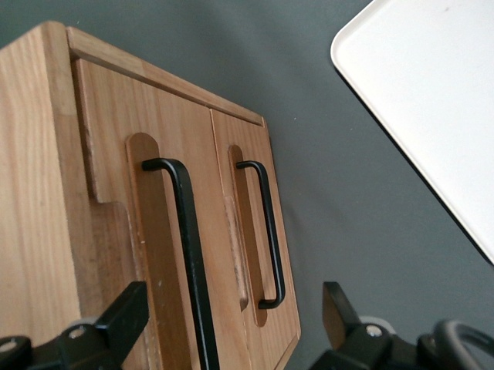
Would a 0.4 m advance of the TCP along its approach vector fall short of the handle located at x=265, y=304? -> No.
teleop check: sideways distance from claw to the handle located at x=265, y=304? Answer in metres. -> right 0.025
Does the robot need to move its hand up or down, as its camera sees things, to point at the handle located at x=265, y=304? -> down
